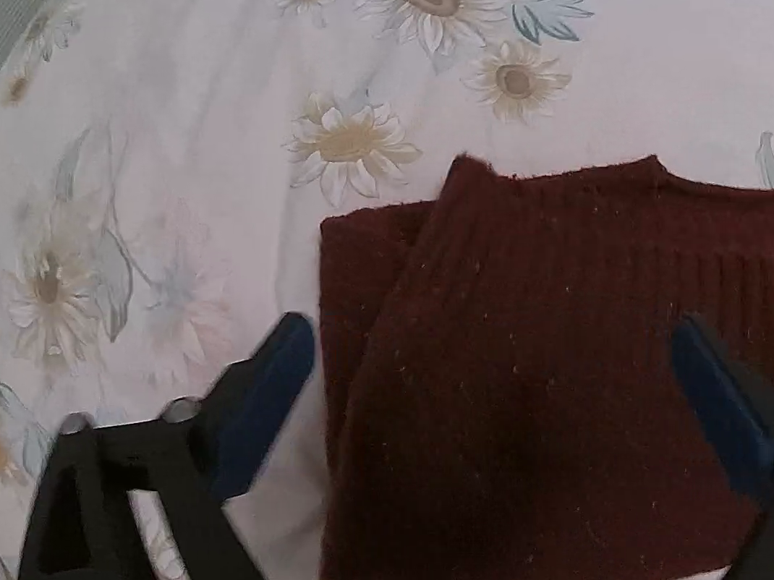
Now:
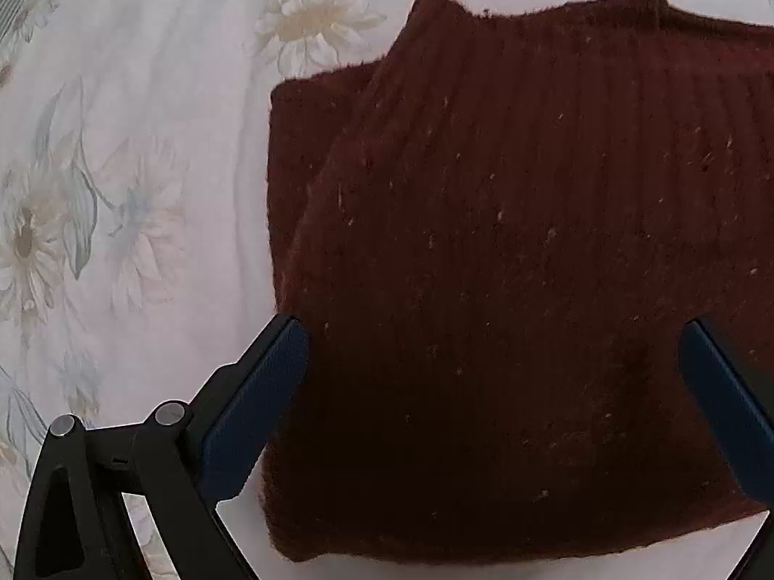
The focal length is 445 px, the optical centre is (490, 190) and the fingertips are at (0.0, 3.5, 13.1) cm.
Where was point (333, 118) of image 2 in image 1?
[382, 268]
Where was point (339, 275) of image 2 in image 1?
[393, 409]
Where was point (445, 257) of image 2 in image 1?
[476, 395]
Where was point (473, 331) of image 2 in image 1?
[493, 446]
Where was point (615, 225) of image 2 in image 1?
[603, 380]
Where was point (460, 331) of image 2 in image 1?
[484, 446]
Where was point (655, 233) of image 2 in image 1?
[632, 386]
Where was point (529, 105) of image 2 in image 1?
[546, 274]
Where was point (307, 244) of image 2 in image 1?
[367, 385]
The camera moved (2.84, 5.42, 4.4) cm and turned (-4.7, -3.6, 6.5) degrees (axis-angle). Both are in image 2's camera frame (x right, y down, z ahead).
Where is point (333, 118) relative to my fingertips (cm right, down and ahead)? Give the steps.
Same point in image 1: (382, 268)
Lens distortion: small
Corrected for the turn = (382, 268) rotated by (4.7, 3.6, -6.5) degrees = (419, 240)
Parallax in y = 240 − 118 = 122 px
Pixels from centre = 240 − 190 = 50 px
Depth = (focal length × move down − pixels from centre × move ahead) ÷ parallax = (445 × 5.42 − 50 × 4.4) ÷ 122 = (2411.9 − 220) ÷ 122 = 2191.9 ÷ 122 = 18.0 cm
Right of the camera ≈ -6.7 cm
Down from the camera ≈ -3.1 cm
Offset = (right, down, depth) − fingertips = (-6.7, -3.1, 18.0) − (0.0, 3.5, 13.1) = (-6.7, -6.6, 4.9) cm
Between the fingers? no
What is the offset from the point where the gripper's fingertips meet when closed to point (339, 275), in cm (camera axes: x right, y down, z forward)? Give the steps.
Same point in image 1: (393, 409)
Lens distortion: large, but it has little effect on this depth
Corrected for the turn = (393, 409) rotated by (4.7, 3.6, -6.5) degrees = (447, 371)
Parallax in x = 447 − 339 = 108 px
Pixels from centre = 447 − 490 = -43 px
Depth = (focal length × move right − pixels from centre × move ahead) ÷ parallax = (445 × 2.84 − (-43) × 4.4) ÷ 108 = (1263.8 − (-189.2)) ÷ 108 = 1453 ÷ 108 = 13.5 cm
Right of the camera ≈ -4.8 cm
Down from the camera ≈ 2.7 cm
Offset = (right, down, depth) − fingertips = (-4.8, 2.7, 13.5) − (0.0, 3.5, 13.1) = (-4.8, -0.8, 0.4) cm
Between the fingers? maybe
